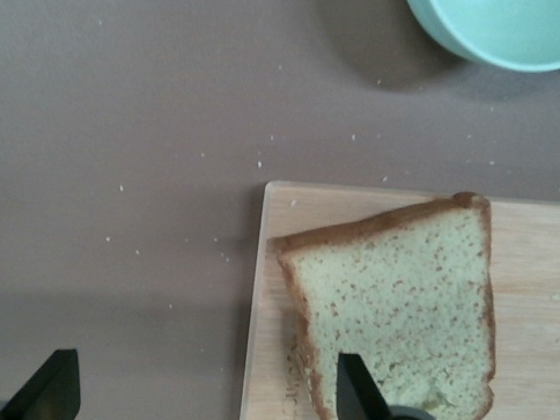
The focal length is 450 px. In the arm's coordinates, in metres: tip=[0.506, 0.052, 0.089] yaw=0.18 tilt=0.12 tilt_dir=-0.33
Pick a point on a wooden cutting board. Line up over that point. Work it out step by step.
Wooden cutting board: at (551, 383)
Spot straight below the gripper: (203, 277)
Error right in the picture ≈ 0.219 m
Error up in the picture ≈ -0.077 m
Picture right, in the arm's axes = (cos(yaw), sin(yaw)) = (cos(0.18), sin(0.18)) = (0.984, 0.179)
Picture up, in the arm's axes = (-sin(yaw), cos(yaw)) = (-0.179, 0.984)
Move = error right * picture right + error up * picture up = 0.219 * (0.984, 0.179) + (-0.077) * (-0.179, 0.984) = (0.229, -0.037) m
Target = tip + move = (0.506, 0.052) + (0.229, -0.037) = (0.735, 0.015) m
Length of the move = sqrt(0.229^2 + (-0.037)^2) = 0.232 m
Lined up before moving (within 0.02 m)? 0.232 >= 0.02, so no
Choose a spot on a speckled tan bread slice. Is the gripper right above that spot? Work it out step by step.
Speckled tan bread slice: at (389, 288)
Spot straight below the gripper: (203, 277)
Error right in the picture ≈ 0.098 m
Error up in the picture ≈ -0.002 m
Picture right, in the arm's axes = (cos(yaw), sin(yaw)) = (cos(0.18), sin(0.18)) = (0.984, 0.179)
Picture up, in the arm's axes = (-sin(yaw), cos(yaw)) = (-0.179, 0.984)
Move = error right * picture right + error up * picture up = 0.098 * (0.984, 0.179) + (-0.002) * (-0.179, 0.984) = (0.097, 0.016) m
Target = tip + move = (0.506, 0.052) + (0.097, 0.016) = (0.603, 0.068) m
Length of the move = sqrt(0.097^2 + 0.016^2) = 0.098 m
Lined up (within 0.02 m)? 0.098 >= 0.02, so no
